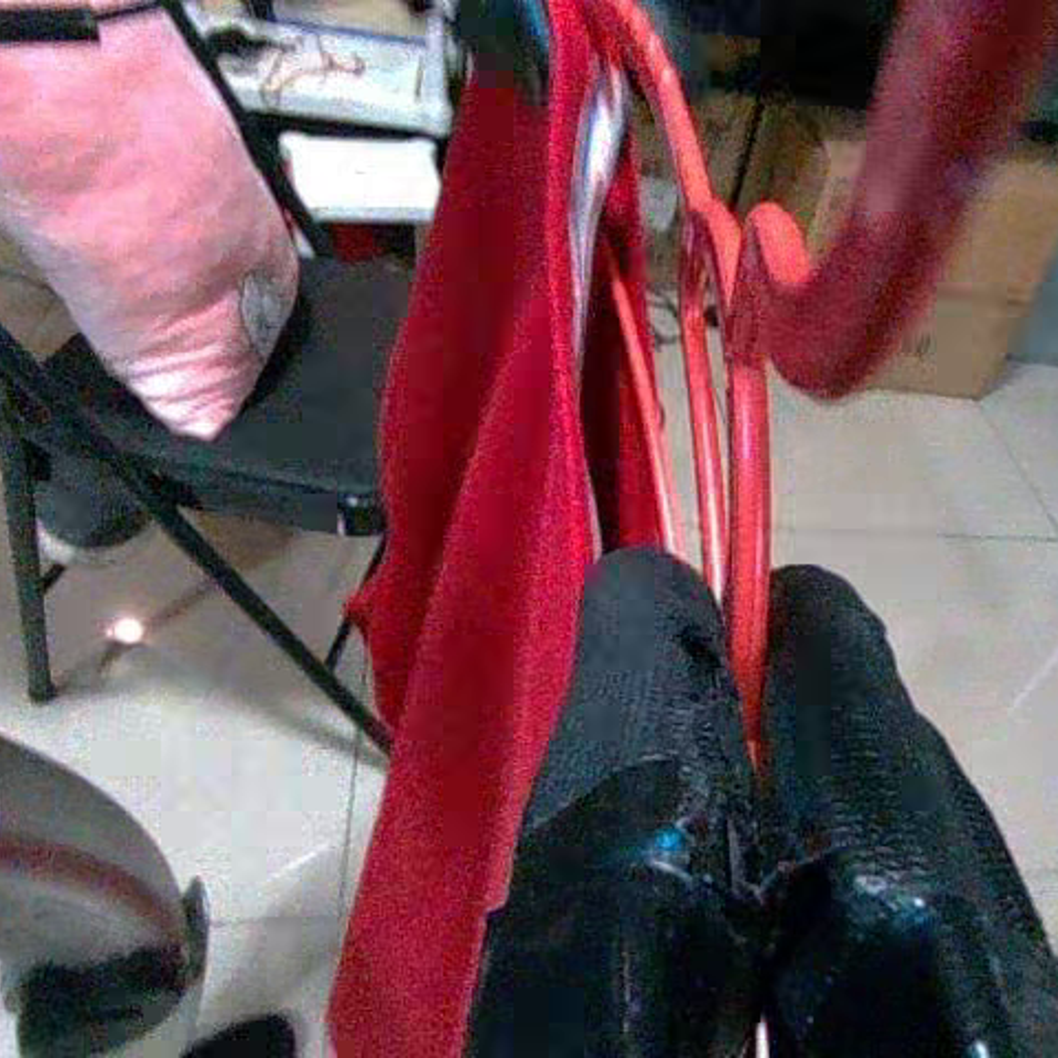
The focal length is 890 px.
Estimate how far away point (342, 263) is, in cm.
100.3
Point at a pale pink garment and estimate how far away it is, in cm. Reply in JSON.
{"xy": [98, 148], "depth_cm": 66.3}
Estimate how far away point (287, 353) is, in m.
0.881
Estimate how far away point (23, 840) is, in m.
0.424
